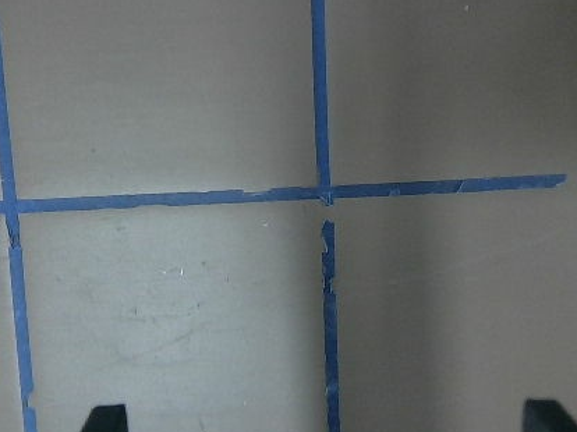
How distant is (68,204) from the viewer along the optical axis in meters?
0.48

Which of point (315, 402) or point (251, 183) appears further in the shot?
point (315, 402)

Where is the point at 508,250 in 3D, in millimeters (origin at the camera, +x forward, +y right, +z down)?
(505, 169, 26)

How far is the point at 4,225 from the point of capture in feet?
1.59

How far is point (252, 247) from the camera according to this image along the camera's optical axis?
0.49m

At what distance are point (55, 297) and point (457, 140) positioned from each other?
12.97 inches

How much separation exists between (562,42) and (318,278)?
0.830ft

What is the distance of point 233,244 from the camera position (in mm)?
494

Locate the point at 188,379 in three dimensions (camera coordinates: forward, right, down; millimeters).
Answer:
(511, -78, 128)

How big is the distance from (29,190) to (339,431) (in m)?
0.30

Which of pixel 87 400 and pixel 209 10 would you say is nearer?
pixel 209 10

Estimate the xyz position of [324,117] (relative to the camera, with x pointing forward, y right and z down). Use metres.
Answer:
(0.481, 0.027, -0.074)

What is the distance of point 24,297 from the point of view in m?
0.49

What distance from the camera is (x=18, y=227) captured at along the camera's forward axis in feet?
1.59

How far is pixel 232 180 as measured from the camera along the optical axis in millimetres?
486

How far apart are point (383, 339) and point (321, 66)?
0.22 meters

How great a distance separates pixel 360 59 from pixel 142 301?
247mm

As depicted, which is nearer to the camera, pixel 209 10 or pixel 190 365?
pixel 209 10

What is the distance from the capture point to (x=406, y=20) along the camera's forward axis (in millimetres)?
472

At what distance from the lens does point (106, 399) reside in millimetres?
511

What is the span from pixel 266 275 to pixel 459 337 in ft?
0.52
